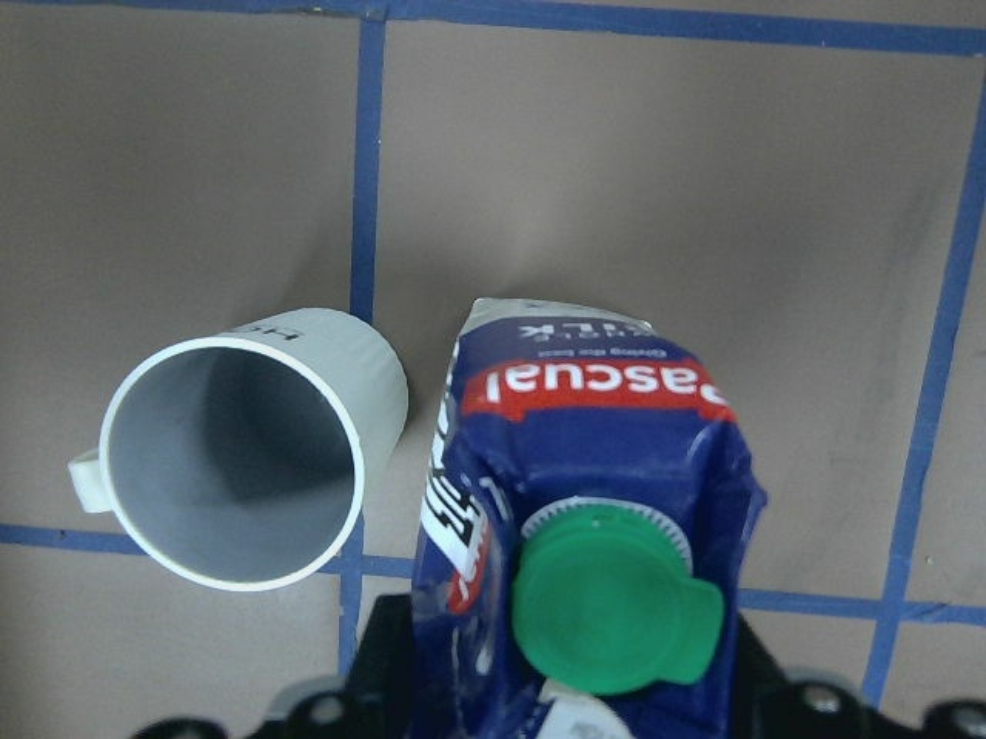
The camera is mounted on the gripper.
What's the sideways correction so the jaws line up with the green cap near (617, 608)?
right 0.008 m
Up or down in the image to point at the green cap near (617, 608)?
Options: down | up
up
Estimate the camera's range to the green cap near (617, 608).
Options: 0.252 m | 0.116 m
0.116 m
